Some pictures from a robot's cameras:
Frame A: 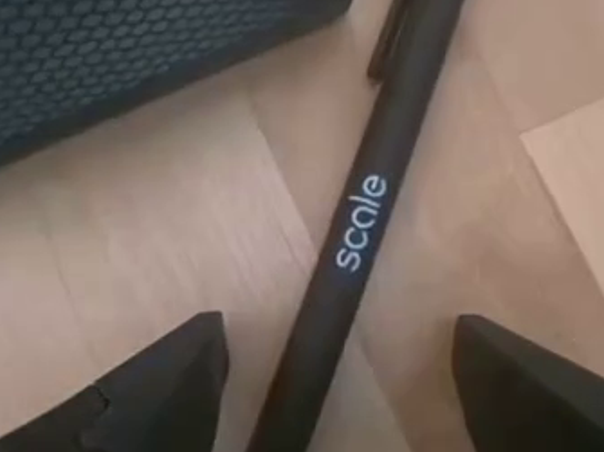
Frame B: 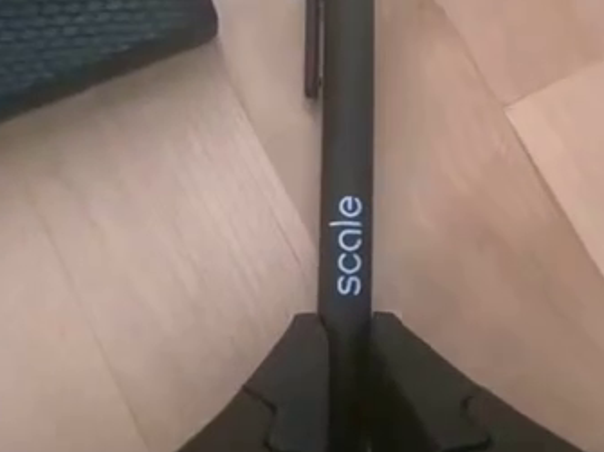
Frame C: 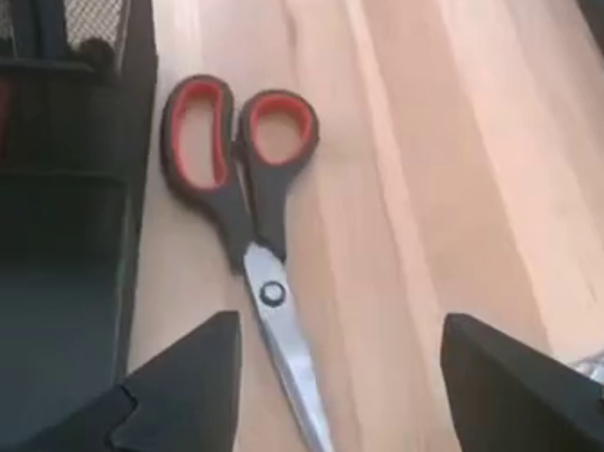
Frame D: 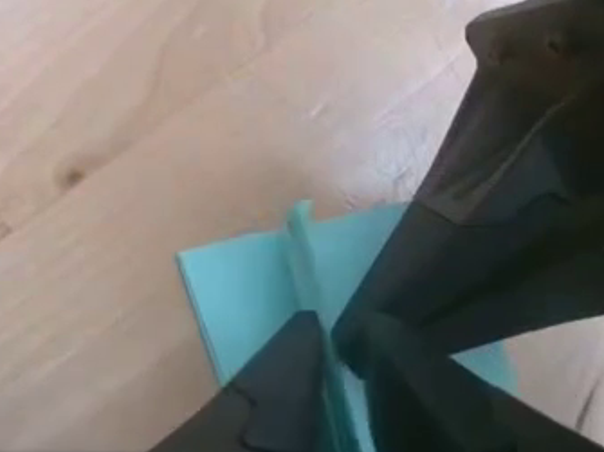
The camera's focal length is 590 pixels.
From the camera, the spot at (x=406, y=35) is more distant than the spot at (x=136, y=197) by 6.5 centimetres.
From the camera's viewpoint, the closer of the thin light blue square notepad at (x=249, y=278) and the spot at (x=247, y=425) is the spot at (x=247, y=425).
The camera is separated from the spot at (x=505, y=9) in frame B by 12.6 centimetres.
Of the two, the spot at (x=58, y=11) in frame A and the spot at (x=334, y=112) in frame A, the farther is the spot at (x=334, y=112) in frame A.
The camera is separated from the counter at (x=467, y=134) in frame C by 30.9 centimetres.
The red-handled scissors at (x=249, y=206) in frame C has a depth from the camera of 26.1 centimetres.
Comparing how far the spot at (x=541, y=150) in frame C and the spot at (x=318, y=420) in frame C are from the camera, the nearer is the spot at (x=318, y=420) in frame C.
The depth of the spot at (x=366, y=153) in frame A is 10.6 centimetres.
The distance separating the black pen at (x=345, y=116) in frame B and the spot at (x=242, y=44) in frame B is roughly 3.1 centimetres.
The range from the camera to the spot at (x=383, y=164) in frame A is 10.5 centimetres.
